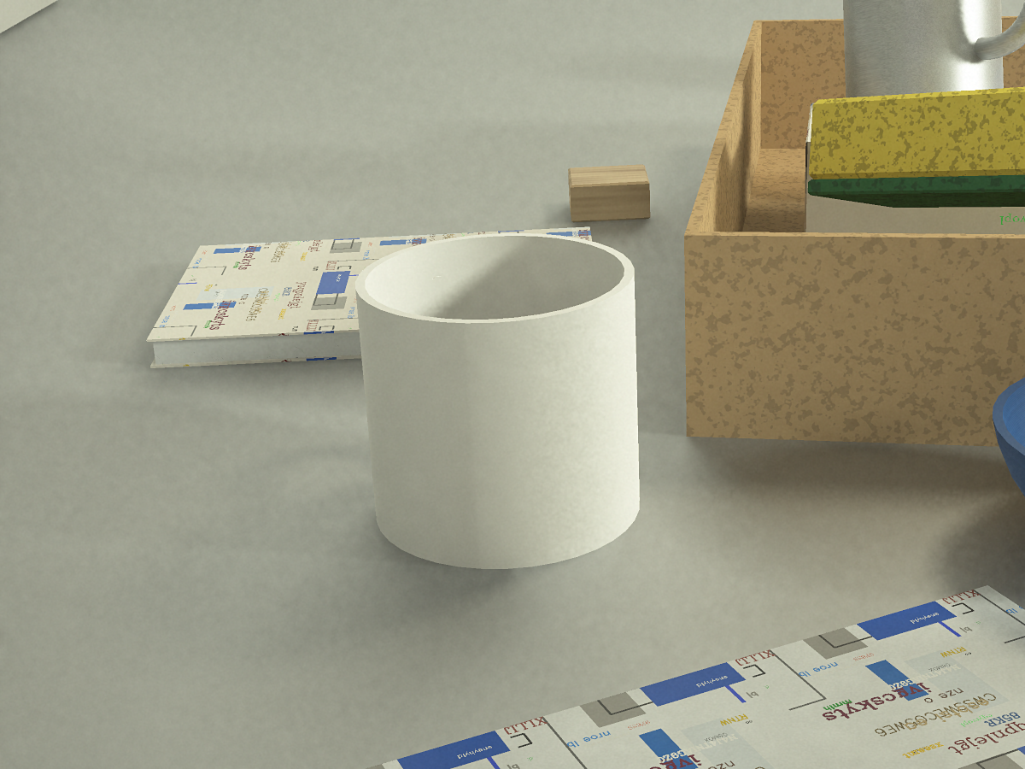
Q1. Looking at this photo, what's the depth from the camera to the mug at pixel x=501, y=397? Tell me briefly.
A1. I'd estimate 48.9 centimetres.

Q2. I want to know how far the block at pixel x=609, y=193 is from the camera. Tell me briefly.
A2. 83.9 centimetres or so.

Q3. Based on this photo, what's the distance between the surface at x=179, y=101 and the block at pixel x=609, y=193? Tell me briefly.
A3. It comes to 44.1 centimetres.

